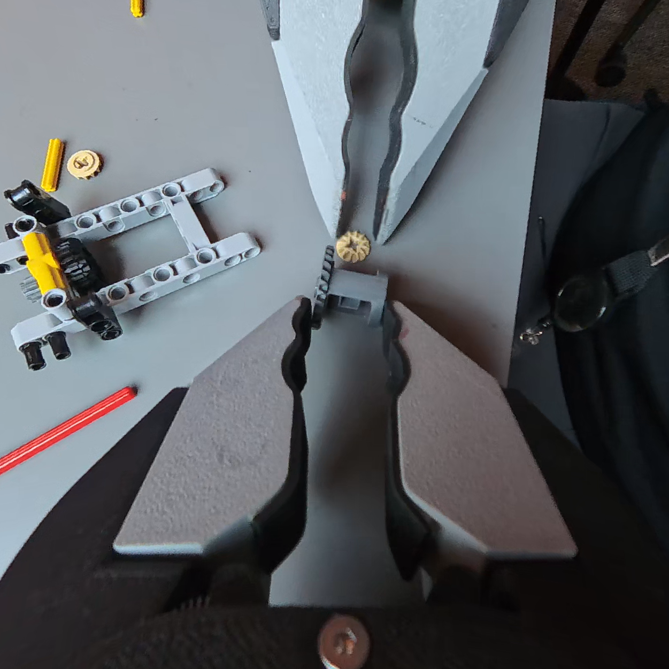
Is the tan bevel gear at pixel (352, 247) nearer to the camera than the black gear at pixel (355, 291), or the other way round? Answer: the black gear
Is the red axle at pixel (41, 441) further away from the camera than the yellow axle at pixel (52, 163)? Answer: no
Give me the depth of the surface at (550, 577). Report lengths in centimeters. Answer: 5.8cm
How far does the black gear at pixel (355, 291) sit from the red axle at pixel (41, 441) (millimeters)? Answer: 116mm
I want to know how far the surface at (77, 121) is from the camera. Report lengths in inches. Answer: 7.5in
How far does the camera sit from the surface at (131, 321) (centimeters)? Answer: 16.4cm
